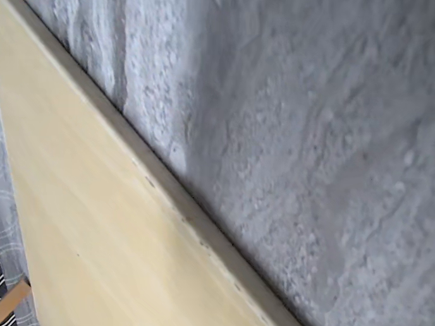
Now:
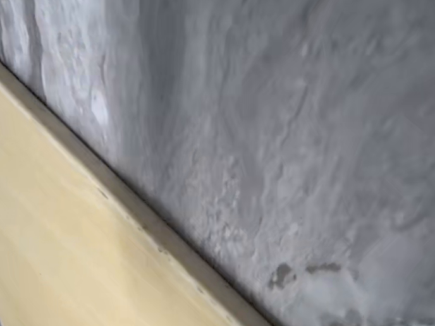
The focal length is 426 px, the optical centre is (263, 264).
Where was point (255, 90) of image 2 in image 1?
[349, 182]
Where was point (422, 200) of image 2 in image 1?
out of view
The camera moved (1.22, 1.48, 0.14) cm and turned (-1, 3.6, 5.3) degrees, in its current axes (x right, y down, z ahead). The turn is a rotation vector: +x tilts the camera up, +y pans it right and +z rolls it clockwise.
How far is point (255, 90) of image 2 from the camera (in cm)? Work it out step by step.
In image 1: (349, 182)
Lens distortion: small, but non-square pixels can throw off triangulation
Depth by eye ≈ 8.8 cm
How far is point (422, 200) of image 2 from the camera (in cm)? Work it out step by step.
In image 1: out of view, so can't triangulate
Depth by eye ≈ 7.4 cm
